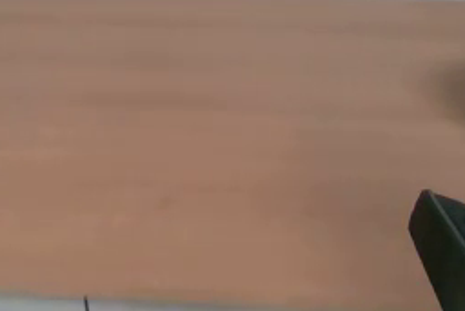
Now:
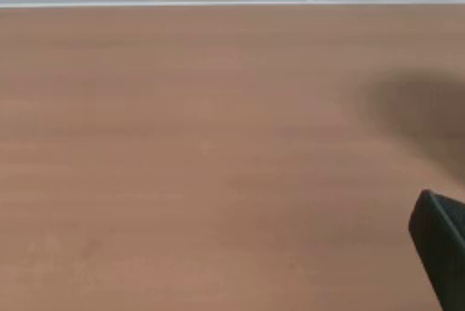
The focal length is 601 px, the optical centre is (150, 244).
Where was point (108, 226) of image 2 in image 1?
[179, 187]
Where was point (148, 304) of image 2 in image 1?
[215, 258]
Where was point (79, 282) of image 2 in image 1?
[151, 234]
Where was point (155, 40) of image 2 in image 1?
[228, 24]
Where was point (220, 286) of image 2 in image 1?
[284, 247]
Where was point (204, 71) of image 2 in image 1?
[275, 55]
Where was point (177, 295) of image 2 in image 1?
[242, 252]
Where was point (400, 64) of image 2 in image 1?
out of view
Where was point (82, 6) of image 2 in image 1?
out of view
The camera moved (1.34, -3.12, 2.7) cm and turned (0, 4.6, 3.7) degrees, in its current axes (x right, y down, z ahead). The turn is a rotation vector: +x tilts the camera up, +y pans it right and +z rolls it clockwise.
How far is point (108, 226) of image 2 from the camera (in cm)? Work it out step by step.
Match in image 1: (179, 187)
Lens distortion: small
Without the rotation = (179, 187) rotated by (0, -4.6, -3.7) degrees = (127, 187)
Parallax in y = 187 − 226 = -39 px
Pixels from centre = 187 − 244 = -57 px
Depth = (focal length × move down − pixels from centre × move ahead) / parallax = (601 × (-3.12) − (-57) × 2.7) / (-39) = (-1875.12 − (-153.9)) / (-39) = -1721.22 / (-39) = 44.1 cm
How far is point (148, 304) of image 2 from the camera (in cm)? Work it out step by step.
Match in image 1: (215, 258)
Lens distortion: small
Without the rotation = (215, 258) rotated by (0, -4.6, -3.7) degrees = (167, 255)
Parallax in y = 255 − 304 = -49 px
Pixels from centre = 255 − 244 = 11 px
Depth = (focal length × move down − pixels from centre × move ahead) / parallax = (601 × (-3.12) − 11 × 2.7) / (-49) = (-1875.12 − 29.7) / (-49) = -1904.82 / (-49) = 38.9 cm
